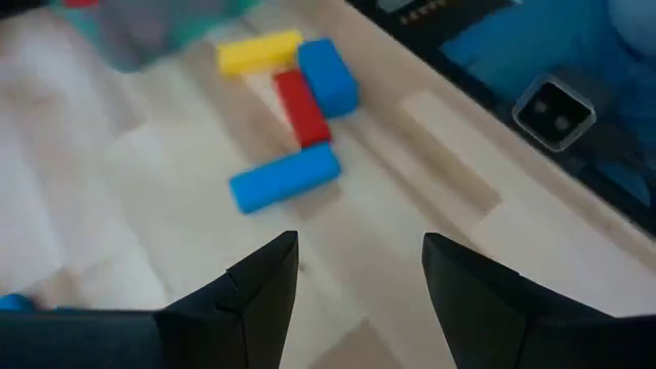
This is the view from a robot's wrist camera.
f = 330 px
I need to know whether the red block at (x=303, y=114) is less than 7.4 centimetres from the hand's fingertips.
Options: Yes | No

No

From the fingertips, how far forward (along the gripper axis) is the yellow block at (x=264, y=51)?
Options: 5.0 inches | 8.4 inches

8.4 inches

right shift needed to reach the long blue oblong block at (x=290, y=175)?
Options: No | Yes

No

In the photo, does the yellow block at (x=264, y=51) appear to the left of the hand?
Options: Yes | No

Yes

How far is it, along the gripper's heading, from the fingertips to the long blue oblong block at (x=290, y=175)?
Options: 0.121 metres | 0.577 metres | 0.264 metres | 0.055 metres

0.121 metres

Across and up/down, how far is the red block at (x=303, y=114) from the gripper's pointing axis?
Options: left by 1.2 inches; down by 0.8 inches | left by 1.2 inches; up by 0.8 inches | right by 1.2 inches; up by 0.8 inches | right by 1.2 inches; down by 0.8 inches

left by 1.2 inches; up by 0.8 inches

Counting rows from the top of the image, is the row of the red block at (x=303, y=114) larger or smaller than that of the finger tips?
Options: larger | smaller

smaller

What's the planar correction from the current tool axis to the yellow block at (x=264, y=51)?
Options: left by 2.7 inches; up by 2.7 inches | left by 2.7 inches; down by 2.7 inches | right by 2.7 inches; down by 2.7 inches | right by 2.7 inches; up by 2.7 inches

left by 2.7 inches; up by 2.7 inches

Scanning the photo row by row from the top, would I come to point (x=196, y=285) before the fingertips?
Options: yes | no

no

